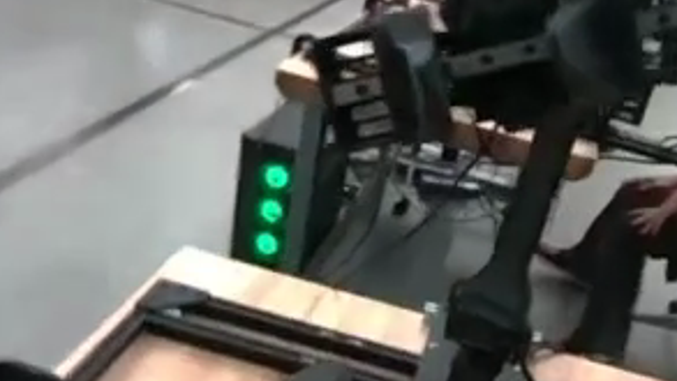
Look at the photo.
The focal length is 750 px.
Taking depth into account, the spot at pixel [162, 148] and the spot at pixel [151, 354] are 273 centimetres apart.
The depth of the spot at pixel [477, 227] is 301 centimetres.
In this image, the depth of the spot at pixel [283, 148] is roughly 238 centimetres.
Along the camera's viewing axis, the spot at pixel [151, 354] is 83 centimetres out.
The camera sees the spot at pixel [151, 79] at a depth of 419 centimetres.
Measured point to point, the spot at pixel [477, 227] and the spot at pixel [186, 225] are 112 centimetres apart.
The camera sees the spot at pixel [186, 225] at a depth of 292 centimetres.
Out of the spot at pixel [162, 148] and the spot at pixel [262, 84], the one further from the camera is the spot at pixel [262, 84].
